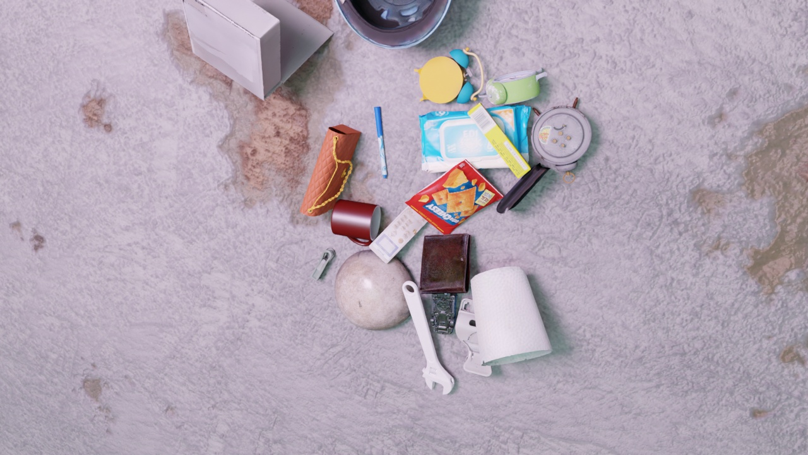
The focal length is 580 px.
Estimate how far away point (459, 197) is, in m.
1.08
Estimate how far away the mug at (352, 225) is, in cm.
118.1
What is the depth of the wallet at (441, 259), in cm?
113.9
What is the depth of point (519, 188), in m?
1.05
